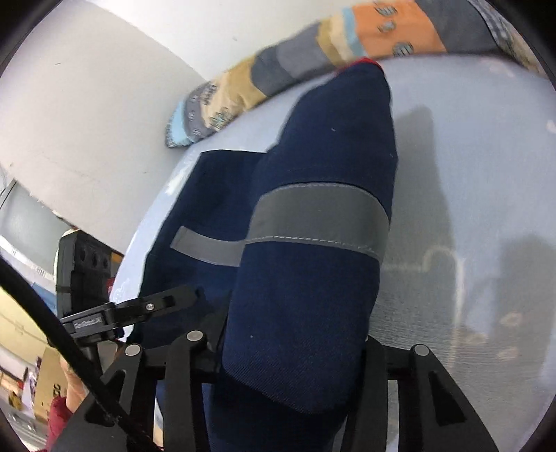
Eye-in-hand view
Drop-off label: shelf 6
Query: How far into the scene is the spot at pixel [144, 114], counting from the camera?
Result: About 0.764 m
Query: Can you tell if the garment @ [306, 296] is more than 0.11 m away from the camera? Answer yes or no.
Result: No
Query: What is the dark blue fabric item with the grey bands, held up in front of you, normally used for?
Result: It looks like a piece of clothing, so it's normally used for wearing.
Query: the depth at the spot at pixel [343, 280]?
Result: About 0.076 m
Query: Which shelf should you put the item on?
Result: You should put it on shelf 6.
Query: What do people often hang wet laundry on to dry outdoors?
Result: A clothesline
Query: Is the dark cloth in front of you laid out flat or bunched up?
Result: It is bunched up and hanging in loose folds.
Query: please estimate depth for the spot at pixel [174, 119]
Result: About 0.759 m
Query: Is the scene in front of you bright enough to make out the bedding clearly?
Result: Yes, the scene is well lit and the bedding is easy to make out.
